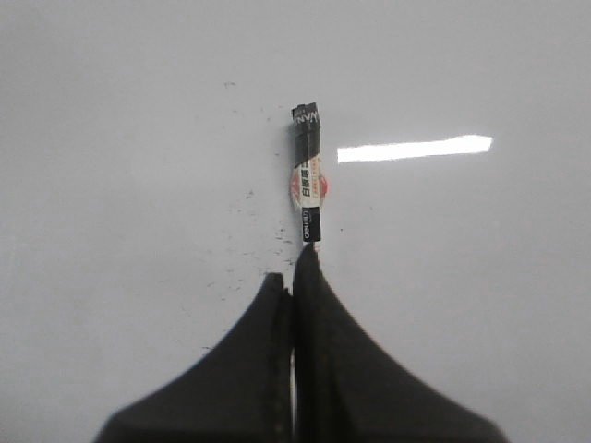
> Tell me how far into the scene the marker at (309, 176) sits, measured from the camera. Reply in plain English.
Seen from the camera, the marker at (309, 176) lies at a depth of 34.8 centimetres.
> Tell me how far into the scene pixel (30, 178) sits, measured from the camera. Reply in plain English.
Seen from the camera, pixel (30, 178) lies at a depth of 38.0 centimetres.
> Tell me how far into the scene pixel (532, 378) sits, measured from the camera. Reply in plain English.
Seen from the camera, pixel (532, 378) lies at a depth of 37.2 centimetres.
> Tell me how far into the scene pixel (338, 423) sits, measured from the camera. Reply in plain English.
Seen from the camera, pixel (338, 423) lies at a depth of 5.3 centimetres.
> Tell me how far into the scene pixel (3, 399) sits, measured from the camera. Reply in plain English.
Seen from the camera, pixel (3, 399) lies at a depth of 39.4 centimetres.
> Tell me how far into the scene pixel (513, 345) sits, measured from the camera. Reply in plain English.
Seen from the camera, pixel (513, 345) lies at a depth of 37.2 centimetres.
